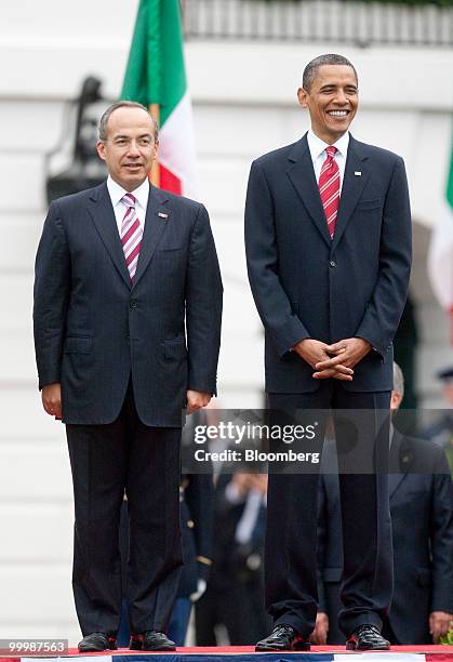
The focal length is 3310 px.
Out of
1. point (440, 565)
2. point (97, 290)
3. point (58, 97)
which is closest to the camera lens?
point (97, 290)

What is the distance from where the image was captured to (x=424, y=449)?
47.3 ft

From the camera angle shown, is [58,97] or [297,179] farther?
[58,97]

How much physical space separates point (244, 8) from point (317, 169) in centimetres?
1206

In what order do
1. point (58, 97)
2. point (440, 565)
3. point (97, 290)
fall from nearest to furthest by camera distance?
point (97, 290)
point (440, 565)
point (58, 97)

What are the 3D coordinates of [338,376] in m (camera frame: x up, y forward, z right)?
(-0.17, 11.95, 0.41)

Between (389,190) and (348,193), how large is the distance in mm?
188

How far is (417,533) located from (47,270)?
294cm

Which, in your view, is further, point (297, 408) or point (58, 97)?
point (58, 97)

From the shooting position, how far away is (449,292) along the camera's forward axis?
20.1m

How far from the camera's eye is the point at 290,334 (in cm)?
1192

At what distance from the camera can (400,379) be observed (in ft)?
47.4

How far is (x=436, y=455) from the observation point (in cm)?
1448

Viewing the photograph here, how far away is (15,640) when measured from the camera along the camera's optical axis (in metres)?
12.2

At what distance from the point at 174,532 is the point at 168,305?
0.83 m

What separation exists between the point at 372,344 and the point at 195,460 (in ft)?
5.06

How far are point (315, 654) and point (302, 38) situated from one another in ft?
42.8

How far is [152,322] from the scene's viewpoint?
39.2ft

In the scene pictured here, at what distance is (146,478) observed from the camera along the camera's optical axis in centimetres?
1201

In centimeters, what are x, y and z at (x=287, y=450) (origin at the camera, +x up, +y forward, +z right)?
(-44, 1232, 23)

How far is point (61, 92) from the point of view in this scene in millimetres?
23257

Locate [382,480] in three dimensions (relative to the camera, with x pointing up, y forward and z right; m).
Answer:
(-0.55, 12.22, 0.57)

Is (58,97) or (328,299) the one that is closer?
(328,299)
